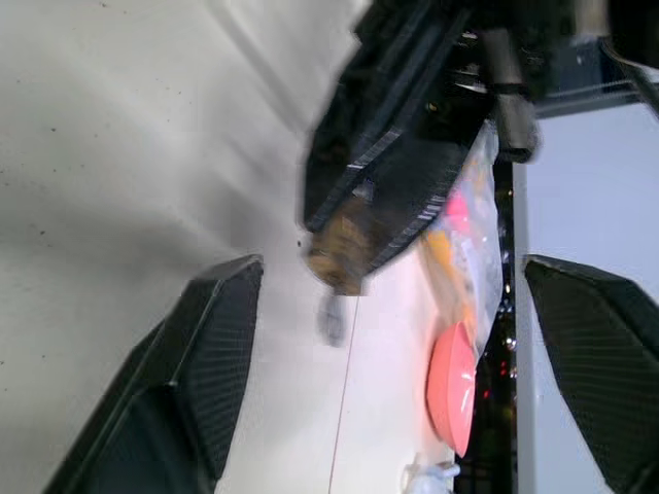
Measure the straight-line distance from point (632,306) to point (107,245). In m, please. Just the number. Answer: 0.144
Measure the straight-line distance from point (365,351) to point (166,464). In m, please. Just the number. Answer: 0.270
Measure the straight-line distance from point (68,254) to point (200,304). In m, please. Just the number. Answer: 0.081
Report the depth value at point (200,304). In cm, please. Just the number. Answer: 7.0
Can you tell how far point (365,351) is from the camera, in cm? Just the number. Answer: 32.0
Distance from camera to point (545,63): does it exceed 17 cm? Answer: No
